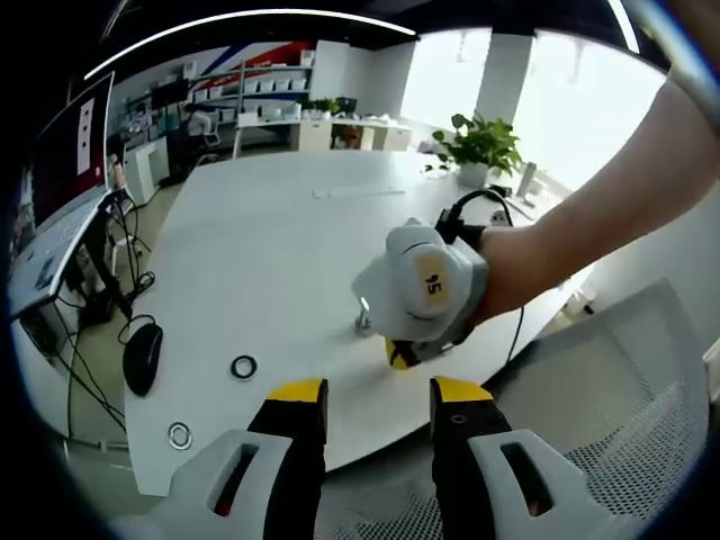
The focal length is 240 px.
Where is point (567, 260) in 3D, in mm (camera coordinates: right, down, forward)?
(142, -10, 134)

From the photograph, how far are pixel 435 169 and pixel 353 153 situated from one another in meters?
0.416

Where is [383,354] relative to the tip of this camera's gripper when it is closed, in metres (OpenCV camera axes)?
(0.012, 0.052, 0.167)

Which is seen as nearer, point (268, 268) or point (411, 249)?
point (411, 249)

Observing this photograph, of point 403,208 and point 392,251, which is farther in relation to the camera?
point 403,208

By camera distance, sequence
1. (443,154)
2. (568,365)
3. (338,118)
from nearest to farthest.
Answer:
(568,365)
(443,154)
(338,118)

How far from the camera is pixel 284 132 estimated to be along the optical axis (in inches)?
149.90

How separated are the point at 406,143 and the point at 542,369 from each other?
341.8cm

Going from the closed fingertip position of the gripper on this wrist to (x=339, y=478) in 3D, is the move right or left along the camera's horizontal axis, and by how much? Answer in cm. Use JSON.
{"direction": "left", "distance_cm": 3.3}

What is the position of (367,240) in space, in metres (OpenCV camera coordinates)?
(-0.016, -0.070, 0.484)

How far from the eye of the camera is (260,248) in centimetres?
41.3

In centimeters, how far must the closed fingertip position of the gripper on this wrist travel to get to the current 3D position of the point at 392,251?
6.4

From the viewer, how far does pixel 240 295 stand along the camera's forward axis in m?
0.321

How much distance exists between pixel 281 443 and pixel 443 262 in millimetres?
104

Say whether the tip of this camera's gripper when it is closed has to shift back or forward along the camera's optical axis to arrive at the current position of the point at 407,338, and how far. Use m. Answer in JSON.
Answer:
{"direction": "forward", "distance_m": 0.022}

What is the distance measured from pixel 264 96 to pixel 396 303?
510.6cm

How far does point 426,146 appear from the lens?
3072 millimetres

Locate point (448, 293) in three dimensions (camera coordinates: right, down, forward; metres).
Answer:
(0.037, 0.009, 0.116)

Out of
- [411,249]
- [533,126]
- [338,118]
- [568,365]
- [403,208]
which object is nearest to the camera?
[411,249]

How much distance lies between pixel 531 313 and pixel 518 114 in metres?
2.786

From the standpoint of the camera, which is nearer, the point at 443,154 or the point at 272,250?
the point at 272,250

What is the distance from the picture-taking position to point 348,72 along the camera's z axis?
348.9 centimetres

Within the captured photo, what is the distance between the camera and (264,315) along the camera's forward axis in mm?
304

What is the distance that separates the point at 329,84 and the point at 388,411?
520.5cm

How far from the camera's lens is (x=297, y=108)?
238.8 centimetres

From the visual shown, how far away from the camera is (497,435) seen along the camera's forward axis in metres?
0.056

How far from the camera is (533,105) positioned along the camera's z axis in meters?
1.692
